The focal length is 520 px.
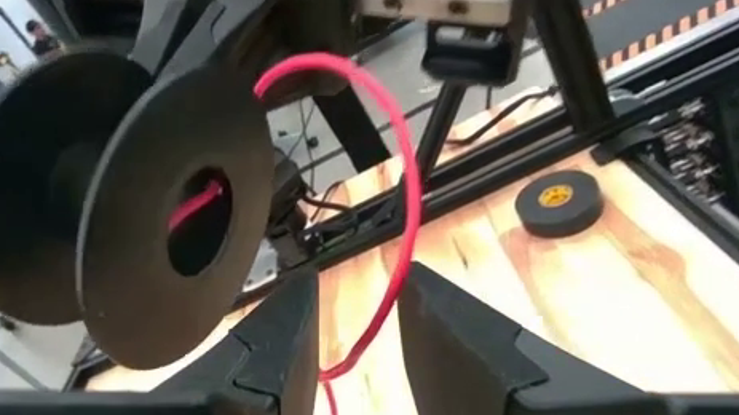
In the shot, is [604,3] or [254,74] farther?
[604,3]

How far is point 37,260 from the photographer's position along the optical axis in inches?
4.12

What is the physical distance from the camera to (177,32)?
0.144 meters

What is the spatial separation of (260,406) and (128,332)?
0.067 metres

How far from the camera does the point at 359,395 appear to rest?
18.19 inches

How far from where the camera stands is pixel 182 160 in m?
0.107

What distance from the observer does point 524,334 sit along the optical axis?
0.076 m

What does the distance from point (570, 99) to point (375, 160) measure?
1.817 feet

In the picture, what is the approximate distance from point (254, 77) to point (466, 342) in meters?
0.111

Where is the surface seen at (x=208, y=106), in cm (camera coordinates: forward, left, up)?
(11.2, 3.6, 2.3)

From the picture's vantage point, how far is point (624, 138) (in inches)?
21.57

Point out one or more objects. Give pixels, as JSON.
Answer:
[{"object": "red cord", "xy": [410, 219]}]

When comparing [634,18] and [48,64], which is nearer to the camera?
[48,64]

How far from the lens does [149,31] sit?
0.144m

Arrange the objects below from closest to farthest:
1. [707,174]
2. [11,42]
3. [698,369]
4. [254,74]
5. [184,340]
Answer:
[184,340]
[254,74]
[698,369]
[707,174]
[11,42]

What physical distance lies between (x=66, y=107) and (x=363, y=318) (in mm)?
456

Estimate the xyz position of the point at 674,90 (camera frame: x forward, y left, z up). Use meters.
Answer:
(0.556, -0.309, 0.120)

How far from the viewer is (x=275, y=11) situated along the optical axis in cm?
15.7
